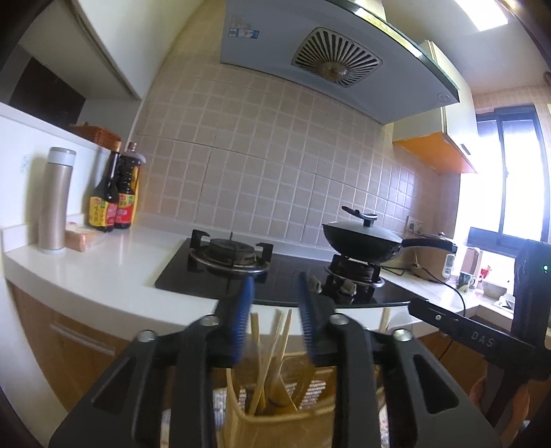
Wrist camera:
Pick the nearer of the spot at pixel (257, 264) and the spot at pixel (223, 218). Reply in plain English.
In the depth comparison of the spot at pixel (257, 264) and the spot at pixel (223, 218), the closer one is the spot at pixel (257, 264).
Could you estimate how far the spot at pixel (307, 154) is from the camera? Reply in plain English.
The spot at pixel (307, 154) lies at roughly 0.873 m from the camera.
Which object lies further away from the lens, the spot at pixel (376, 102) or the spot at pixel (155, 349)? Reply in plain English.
Of the spot at pixel (376, 102) and the spot at pixel (155, 349), the one farther from the camera is the spot at pixel (376, 102).
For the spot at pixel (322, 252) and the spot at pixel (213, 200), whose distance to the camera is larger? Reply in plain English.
Of the spot at pixel (322, 252) and the spot at pixel (213, 200), the one sitting further away is the spot at pixel (322, 252).
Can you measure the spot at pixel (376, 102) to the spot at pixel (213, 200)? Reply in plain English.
As the crow flies, the spot at pixel (376, 102) to the spot at pixel (213, 200) is 0.878 m.
